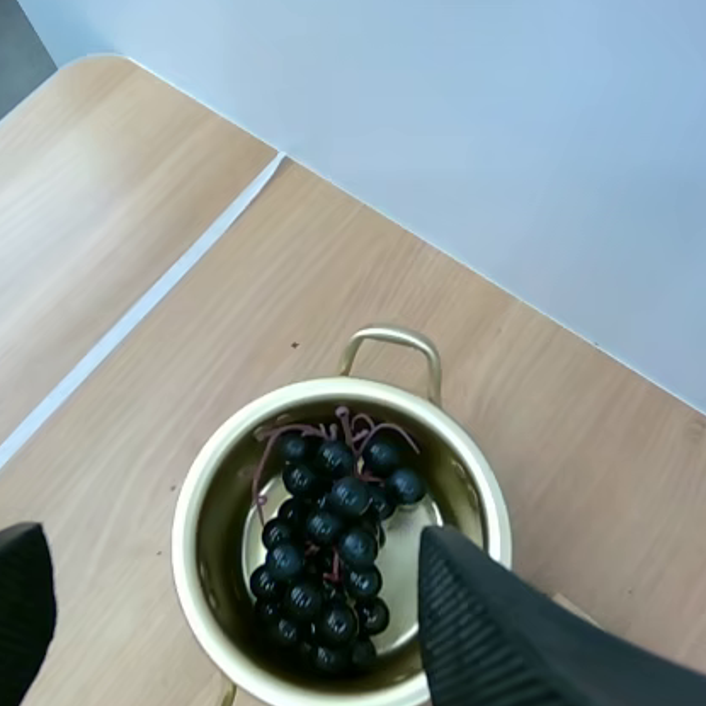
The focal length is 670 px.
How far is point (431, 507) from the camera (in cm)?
37.5
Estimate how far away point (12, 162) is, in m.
0.526
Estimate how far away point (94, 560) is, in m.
0.402
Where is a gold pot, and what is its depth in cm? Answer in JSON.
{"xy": [215, 529], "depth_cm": 35.4}
